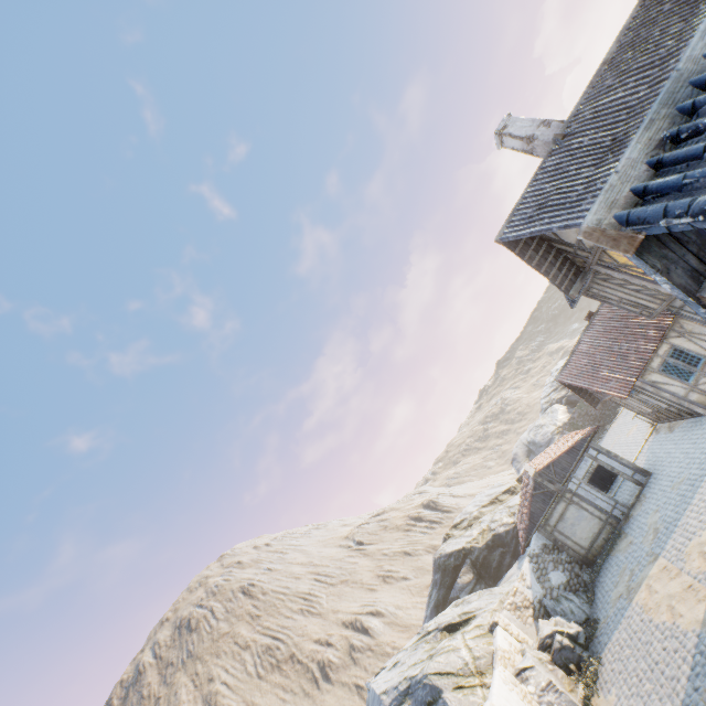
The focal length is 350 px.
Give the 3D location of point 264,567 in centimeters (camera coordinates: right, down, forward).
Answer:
(-1772, 4281, 7044)

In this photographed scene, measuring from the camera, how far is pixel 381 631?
137 feet

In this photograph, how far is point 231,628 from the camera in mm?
57750

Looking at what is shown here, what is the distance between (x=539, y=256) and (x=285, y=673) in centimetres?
5597

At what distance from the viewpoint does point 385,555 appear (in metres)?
58.0

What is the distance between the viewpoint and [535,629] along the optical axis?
16.0 m

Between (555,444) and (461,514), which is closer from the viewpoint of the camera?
(555,444)

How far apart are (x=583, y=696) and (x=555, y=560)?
6473 mm

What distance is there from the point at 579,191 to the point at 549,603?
59.0 ft

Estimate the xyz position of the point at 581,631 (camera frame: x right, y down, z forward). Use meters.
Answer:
(9.72, 11.82, 14.98)

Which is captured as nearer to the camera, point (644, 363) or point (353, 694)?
point (644, 363)

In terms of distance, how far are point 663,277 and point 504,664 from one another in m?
16.8

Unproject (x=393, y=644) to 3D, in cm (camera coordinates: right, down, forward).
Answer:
(447, 3237, 3916)

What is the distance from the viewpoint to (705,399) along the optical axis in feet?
53.9

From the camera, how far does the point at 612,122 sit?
11.0 metres

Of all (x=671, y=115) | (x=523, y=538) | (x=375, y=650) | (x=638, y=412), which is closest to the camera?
(x=671, y=115)

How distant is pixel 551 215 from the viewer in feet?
36.1

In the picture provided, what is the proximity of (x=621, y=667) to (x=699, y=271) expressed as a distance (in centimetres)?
1615

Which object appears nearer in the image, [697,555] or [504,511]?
[697,555]

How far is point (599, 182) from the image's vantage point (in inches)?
392

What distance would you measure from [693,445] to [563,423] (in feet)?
73.0

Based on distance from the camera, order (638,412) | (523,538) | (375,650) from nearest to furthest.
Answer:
(523,538) → (638,412) → (375,650)

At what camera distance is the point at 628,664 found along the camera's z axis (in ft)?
38.1
